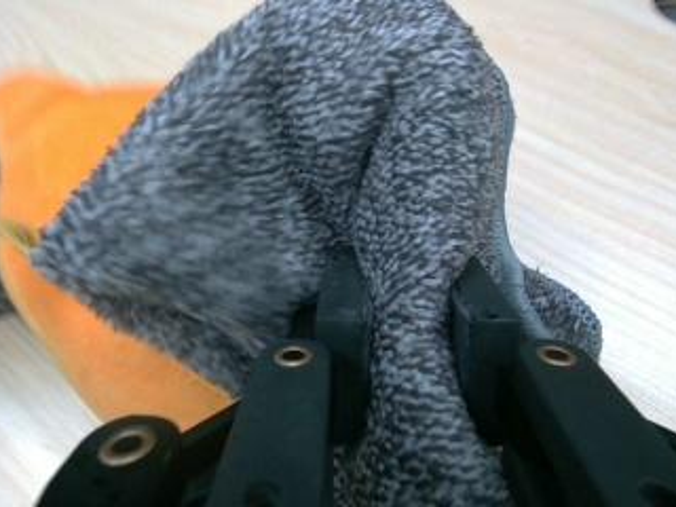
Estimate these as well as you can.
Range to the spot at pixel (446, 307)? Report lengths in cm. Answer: 8.1
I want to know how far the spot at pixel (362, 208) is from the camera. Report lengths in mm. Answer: 90
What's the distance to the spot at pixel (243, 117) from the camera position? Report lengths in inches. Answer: 3.4
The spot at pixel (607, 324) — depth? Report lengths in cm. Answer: 19.2
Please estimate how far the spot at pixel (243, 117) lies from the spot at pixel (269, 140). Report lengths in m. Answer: 0.006
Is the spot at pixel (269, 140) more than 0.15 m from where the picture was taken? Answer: no
